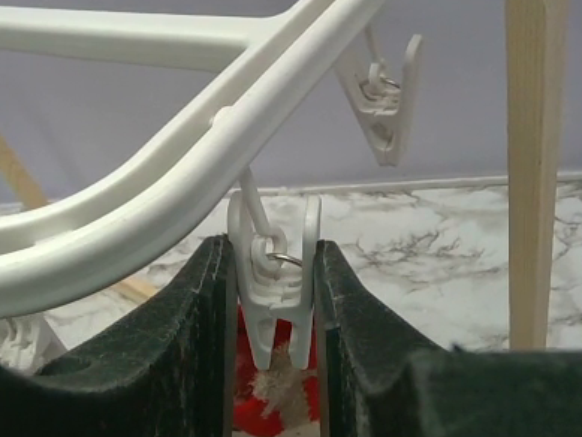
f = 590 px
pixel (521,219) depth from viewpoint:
9.0 inches
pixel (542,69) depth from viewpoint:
6.9 inches
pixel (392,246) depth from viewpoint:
27.1 inches
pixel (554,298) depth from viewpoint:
23.1 inches
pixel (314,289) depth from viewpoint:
5.3 inches
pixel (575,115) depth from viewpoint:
25.4 inches
